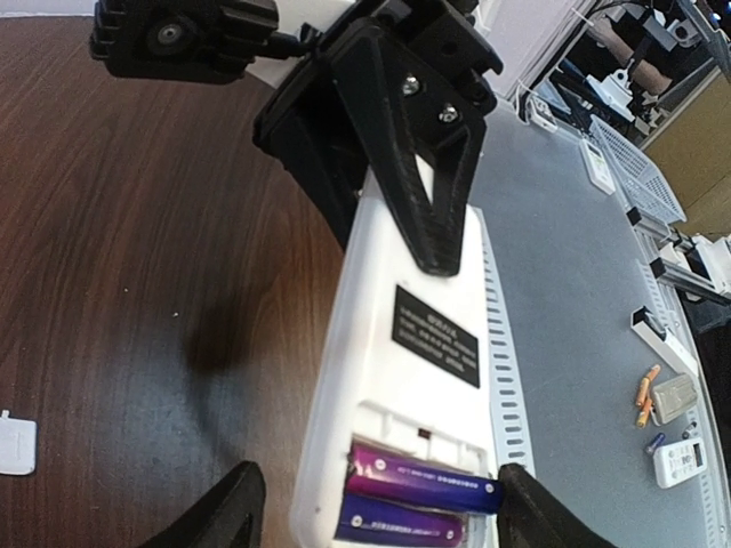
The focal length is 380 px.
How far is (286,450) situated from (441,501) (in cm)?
17.6

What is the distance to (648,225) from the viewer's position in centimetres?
59.0

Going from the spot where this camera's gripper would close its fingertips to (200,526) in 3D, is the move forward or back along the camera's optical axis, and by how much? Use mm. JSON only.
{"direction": "back", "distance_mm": 33}

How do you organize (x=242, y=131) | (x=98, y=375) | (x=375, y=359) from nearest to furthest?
(x=375, y=359) < (x=98, y=375) < (x=242, y=131)

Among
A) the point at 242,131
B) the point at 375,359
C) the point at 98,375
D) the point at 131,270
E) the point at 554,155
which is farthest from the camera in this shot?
the point at 554,155

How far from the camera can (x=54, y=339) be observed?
19.4 cm

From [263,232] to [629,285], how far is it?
0.50m

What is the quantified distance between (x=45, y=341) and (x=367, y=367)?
0.25 meters

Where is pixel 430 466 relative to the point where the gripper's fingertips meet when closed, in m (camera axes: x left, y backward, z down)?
(-0.011, 0.015, -0.013)

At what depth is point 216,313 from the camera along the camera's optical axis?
25.3 centimetres

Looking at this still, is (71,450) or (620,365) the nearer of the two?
(71,450)

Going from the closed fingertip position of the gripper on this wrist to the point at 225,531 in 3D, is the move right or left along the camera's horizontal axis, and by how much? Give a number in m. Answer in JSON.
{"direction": "left", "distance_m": 0.034}

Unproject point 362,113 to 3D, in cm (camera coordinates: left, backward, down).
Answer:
(0.4, -10.9, -5.2)

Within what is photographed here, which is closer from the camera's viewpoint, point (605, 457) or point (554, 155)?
point (605, 457)

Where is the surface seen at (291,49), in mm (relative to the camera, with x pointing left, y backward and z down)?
(31, -122, -87)

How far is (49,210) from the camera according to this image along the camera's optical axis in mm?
231

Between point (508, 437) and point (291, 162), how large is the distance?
26.8cm

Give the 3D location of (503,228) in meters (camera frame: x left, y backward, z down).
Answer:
(-0.144, -0.415, -0.063)

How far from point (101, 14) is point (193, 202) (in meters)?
0.23

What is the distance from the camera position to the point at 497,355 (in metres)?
0.32

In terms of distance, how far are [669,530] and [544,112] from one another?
697 millimetres

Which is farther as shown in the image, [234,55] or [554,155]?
[554,155]

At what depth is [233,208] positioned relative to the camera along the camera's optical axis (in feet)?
0.98

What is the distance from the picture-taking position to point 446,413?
9.1 centimetres

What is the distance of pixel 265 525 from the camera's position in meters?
0.20

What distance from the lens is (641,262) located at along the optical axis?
53.4cm

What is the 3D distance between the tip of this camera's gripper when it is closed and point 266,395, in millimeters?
163
